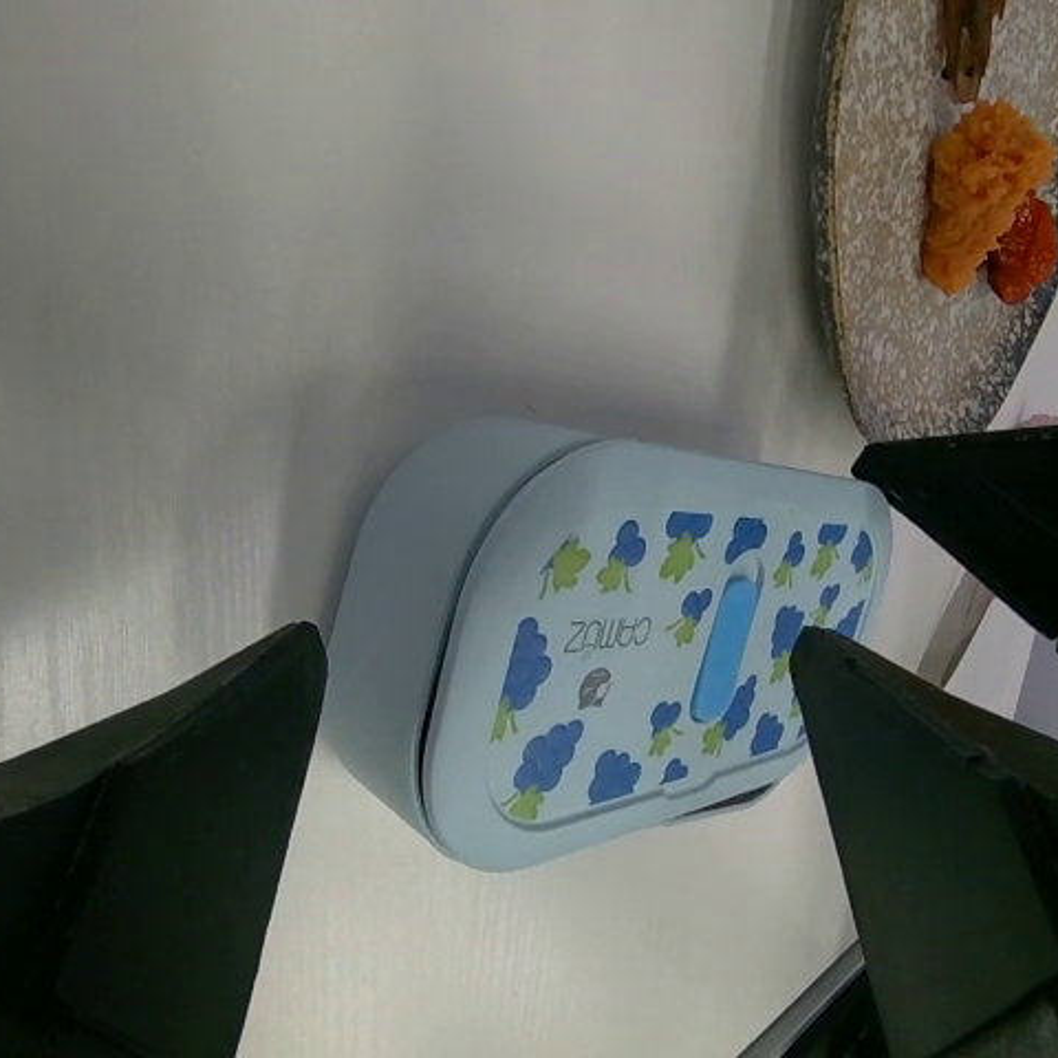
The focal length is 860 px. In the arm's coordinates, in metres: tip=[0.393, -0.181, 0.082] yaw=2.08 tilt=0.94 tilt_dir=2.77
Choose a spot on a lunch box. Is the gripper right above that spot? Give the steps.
Lunch box: pixel (384, 640)
Where the gripper would land: (481, 612)
Gap right in the picture: about -0.010 m
Gap up in the picture: about -0.008 m
Picture right, in the arm's axes = (cos(yaw), sin(yaw)) = (cos(2.08), sin(2.08)) = (-0.487, 0.873)
Picture up, in the arm's axes = (-sin(yaw), cos(yaw)) = (-0.873, -0.487)
Move = gap right * picture right + gap up * picture up = -0.010 * (-0.487, 0.873) + (-0.008) * (-0.873, -0.487) = (0.012, -0.005) m
Target = tip + move = (0.393, -0.181) + (0.012, -0.005) = (0.405, -0.186) m
Length of the move = sqrt(0.012^2 + (-0.005)^2) = 0.013 m
Lined up (within 0.02 m)? 0.013 < 0.02, so yes
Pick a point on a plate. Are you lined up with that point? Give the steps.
Plate: pixel (891, 287)
Where the gripper would land: (481, 612)
Gap right in the picture: about 0.246 m
Gap up in the picture: about 0.054 m
Picture right, in the arm's axes = (cos(yaw), sin(yaw)) = (cos(2.08), sin(2.08)) = (-0.487, 0.873)
Picture up, in the arm's axes = (-sin(yaw), cos(yaw)) = (-0.873, -0.487)
Move = gap right * picture right + gap up * picture up = 0.246 * (-0.487, 0.873) + 0.054 * (-0.873, -0.487) = (-0.167, 0.188) m
Target = tip + move = (0.393, -0.181) + (-0.167, 0.188) = (0.226, 0.007) m
Length of the move = sqrt((-0.167)^2 + 0.188^2) = 0.251 m
Lined up (within 0.02 m)? 0.251 >= 0.02, so no
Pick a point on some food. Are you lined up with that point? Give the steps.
Food: pixel (979, 188)
Where the gripper would land: (481, 612)
Gap right in the picture: about 0.262 m
Gap up in the picture: about 0.091 m
Picture right, in the arm's axes = (cos(yaw), sin(yaw)) = (cos(2.08), sin(2.08)) = (-0.487, 0.873)
Picture up, in the arm's axes = (-sin(yaw), cos(yaw)) = (-0.873, -0.487)
Move = gap right * picture right + gap up * picture up = 0.262 * (-0.487, 0.873) + 0.091 * (-0.873, -0.487) = (-0.207, 0.184) m
Target = tip + move = (0.393, -0.181) + (-0.207, 0.184) = (0.186, 0.003) m
Length of the move = sqrt((-0.207)^2 + 0.184^2) = 0.277 m
Lined up (within 0.02 m)? 0.277 >= 0.02, so no
